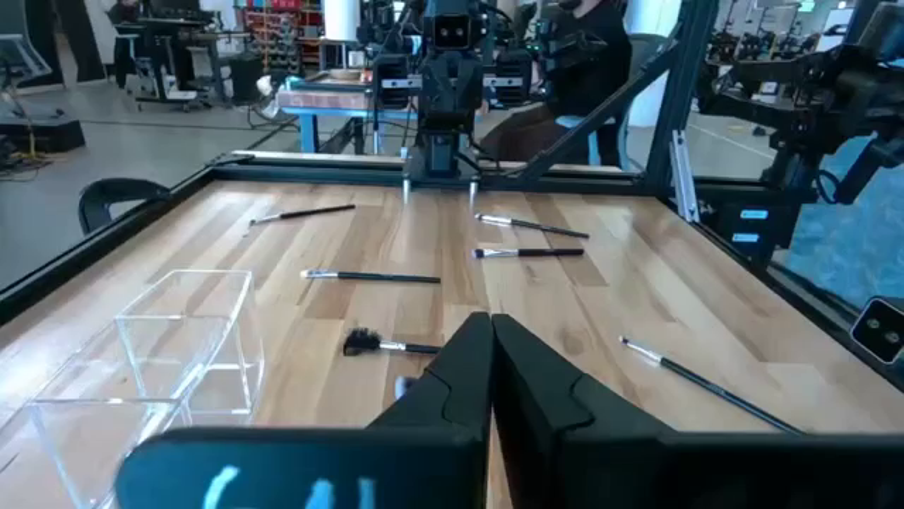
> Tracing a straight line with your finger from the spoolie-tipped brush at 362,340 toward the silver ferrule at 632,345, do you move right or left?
right
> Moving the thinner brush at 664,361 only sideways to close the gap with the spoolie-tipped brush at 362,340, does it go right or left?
left
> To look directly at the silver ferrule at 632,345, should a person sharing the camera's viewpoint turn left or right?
right
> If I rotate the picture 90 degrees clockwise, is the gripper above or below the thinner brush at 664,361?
above
